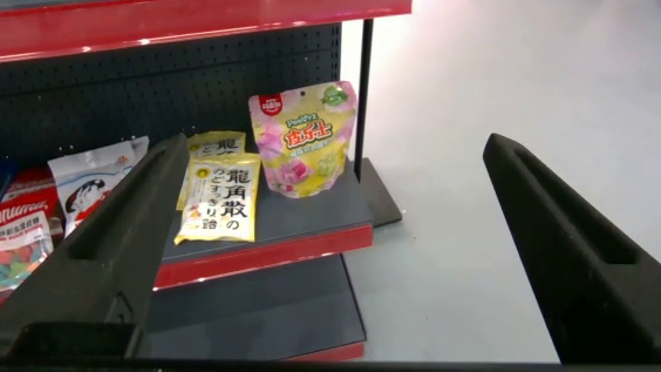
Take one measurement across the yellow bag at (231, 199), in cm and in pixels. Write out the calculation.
Actual size ≈ 11.9 cm
Endpoints: (188, 196), (255, 202)
Size in the image = √((255 − 188)² + (202 − 196)²) = 67 px
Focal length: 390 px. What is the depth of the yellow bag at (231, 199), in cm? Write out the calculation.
Depth = focal length × actual size ÷ size in the image = 390 × 11.9 ÷ 67 = 69.3 cm
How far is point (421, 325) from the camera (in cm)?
105.3
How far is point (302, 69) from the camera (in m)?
0.785
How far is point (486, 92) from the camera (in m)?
1.748
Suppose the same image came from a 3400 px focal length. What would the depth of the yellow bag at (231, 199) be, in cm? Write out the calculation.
Depth = focal length × actual size ÷ size in the image = 3400 × 11.9 ÷ 67 = 603.9 cm
